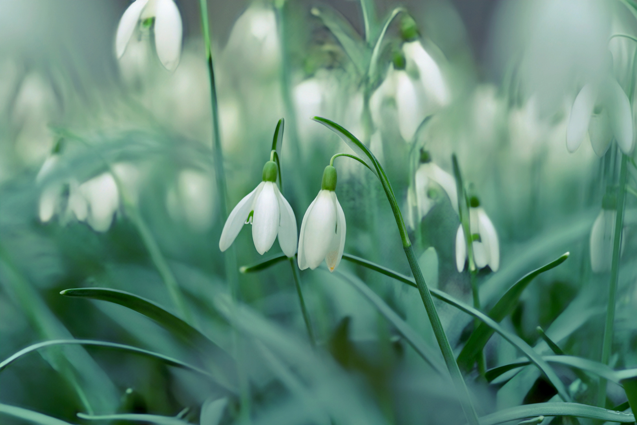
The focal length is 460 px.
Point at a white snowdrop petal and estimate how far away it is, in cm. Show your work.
Location: (337, 237)
Endpoints: (333, 270), (336, 193)
Apparent span = √((336 − 333)² + (270 − 193)²) = 77 px
Real span ≈ 1.9 cm
Depth = focal length × real span ÷ apparent span = 460 × 1.9 ÷ 77 = 11.4 cm
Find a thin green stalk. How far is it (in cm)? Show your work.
Location: (613, 279)
Endpoints: (601, 406), (624, 155)
Apparent span = √((624 − 601)² + (406 − 155)²) = 252 px
Real span ≈ 7.5 cm
Depth = focal length × real span ÷ apparent span = 460 × 7.5 ÷ 252 = 13.7 cm
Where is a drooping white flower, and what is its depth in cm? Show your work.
Location: (322, 228)
Endpoints: (317, 266), (331, 167)
Apparent span = √((331 − 317)² + (266 − 167)²) = 100 px
Real span ≈ 2.4 cm
Depth = focal length × real span ÷ apparent span = 460 × 2.4 ÷ 100 = 11.0 cm
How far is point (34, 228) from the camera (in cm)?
16.7
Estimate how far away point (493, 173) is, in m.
0.177
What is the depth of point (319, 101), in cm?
16.5
